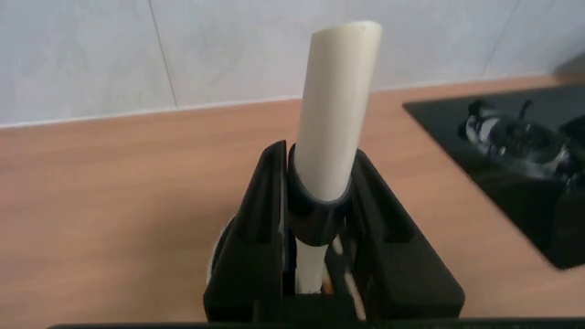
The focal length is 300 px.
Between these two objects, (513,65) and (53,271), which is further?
(513,65)

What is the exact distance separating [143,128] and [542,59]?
3.586ft

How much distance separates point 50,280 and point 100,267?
0.052 metres

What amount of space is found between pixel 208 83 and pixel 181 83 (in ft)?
0.186

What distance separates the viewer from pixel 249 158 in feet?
1.763

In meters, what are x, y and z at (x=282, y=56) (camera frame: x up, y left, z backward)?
(0.244, 0.020, -0.653)

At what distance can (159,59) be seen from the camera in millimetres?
594

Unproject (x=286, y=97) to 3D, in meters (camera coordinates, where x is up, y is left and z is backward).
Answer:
(0.171, 0.013, -0.724)

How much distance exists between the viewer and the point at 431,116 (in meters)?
0.699

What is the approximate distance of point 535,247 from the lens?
448 mm

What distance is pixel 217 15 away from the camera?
0.564 m

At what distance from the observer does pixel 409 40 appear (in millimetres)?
707

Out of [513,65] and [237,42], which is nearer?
[237,42]

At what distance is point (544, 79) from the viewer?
34.94 inches

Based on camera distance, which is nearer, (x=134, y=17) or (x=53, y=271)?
(x=53, y=271)

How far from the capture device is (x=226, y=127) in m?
0.602

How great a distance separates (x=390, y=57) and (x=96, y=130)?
661 millimetres
